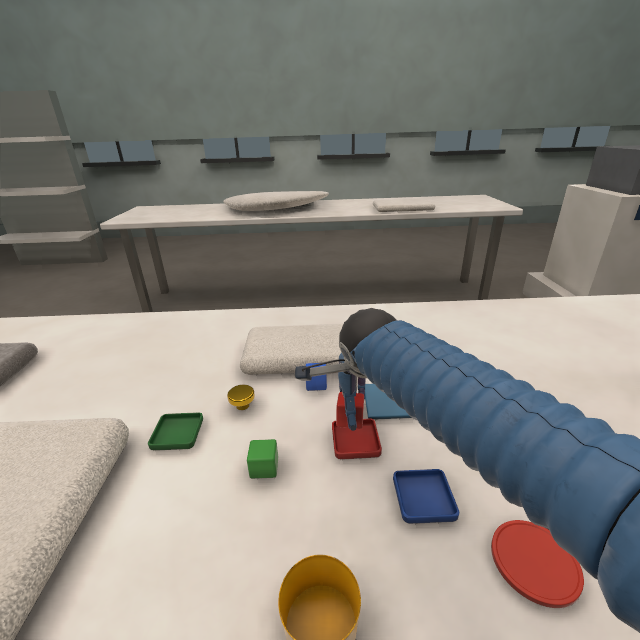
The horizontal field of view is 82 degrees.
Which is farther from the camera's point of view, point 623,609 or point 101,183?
point 101,183

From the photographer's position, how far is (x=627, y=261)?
8.447ft

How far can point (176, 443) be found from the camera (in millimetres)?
719

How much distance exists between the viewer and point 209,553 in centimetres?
54.8

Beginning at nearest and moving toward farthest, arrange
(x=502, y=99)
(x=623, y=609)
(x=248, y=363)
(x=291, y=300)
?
1. (x=623, y=609)
2. (x=248, y=363)
3. (x=291, y=300)
4. (x=502, y=99)

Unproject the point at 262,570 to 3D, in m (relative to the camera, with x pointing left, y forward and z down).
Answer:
(0.083, 0.525, 0.360)

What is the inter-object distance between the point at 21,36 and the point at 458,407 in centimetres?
649.4

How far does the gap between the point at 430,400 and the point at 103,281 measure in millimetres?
4361

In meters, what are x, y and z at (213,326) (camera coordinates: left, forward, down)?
(0.343, 1.178, 0.021)

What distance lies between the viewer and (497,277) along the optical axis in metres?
3.72

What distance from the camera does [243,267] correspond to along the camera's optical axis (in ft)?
13.76

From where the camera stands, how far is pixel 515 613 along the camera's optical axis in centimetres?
47.1

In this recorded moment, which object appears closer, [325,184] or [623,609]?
[623,609]

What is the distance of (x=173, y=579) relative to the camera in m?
0.52

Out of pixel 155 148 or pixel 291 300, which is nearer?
pixel 291 300

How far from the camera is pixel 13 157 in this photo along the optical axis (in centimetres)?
393.1

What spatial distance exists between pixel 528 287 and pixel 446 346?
339.0cm

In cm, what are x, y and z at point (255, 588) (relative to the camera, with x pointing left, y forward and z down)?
(8.9, 50.5, 37.1)

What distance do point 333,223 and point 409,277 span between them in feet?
7.03

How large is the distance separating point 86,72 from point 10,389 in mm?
5335

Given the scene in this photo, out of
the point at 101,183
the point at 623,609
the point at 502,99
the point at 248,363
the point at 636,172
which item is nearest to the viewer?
the point at 623,609

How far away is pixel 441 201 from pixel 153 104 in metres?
4.00

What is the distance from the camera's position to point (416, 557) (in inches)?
21.07
